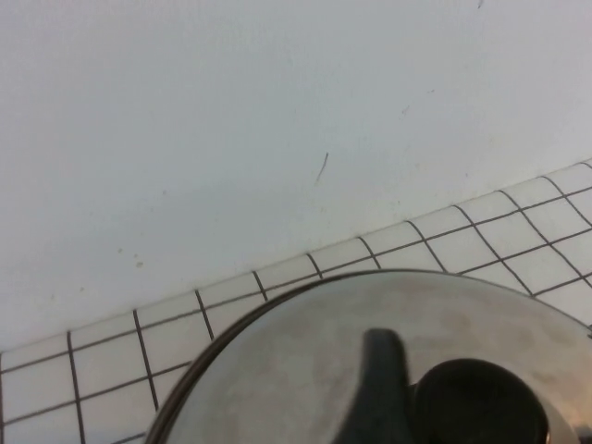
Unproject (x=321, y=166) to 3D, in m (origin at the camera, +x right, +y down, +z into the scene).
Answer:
(0.020, -0.046, 0.401)

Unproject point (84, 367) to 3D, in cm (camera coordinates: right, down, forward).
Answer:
(-15.3, 10.2, 41.4)

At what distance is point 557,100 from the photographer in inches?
17.77

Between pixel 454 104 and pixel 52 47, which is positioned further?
pixel 454 104

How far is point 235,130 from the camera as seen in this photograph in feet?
1.11

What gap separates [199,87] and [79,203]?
0.332 feet

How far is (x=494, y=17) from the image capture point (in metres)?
0.36

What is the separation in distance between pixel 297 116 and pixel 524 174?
0.26 meters

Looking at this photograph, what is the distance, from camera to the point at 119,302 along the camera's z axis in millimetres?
428

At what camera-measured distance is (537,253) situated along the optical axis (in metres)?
0.48

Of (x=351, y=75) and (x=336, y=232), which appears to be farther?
(x=336, y=232)

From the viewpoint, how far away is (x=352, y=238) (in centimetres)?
48.1

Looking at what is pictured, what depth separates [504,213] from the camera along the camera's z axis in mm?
511

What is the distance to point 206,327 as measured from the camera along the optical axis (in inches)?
17.03

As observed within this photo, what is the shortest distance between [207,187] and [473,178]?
24.6 cm

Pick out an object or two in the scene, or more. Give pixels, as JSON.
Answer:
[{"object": "lid", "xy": [305, 371]}, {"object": "knob", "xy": [476, 402]}]

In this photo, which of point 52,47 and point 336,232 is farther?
point 336,232
